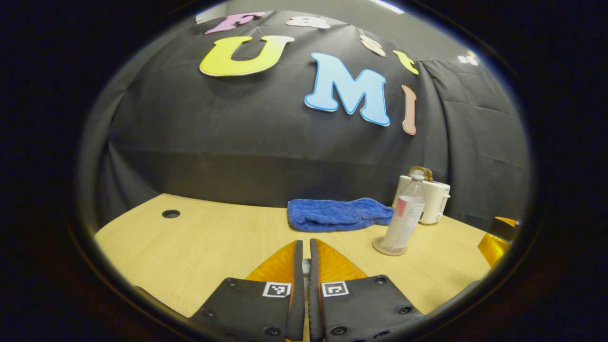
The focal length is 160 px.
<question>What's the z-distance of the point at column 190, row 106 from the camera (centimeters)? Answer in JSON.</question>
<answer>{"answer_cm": 35.2}</answer>
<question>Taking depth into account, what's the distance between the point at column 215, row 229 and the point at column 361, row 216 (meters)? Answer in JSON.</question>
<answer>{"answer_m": 0.413}</answer>
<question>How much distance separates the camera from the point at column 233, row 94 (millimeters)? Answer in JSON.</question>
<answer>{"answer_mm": 392}</answer>
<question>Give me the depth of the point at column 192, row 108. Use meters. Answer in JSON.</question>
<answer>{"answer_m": 0.357}</answer>
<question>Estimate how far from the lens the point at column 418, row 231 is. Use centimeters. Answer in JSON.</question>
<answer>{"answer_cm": 36.7}</answer>
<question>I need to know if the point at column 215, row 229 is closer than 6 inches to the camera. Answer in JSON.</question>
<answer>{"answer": false}</answer>
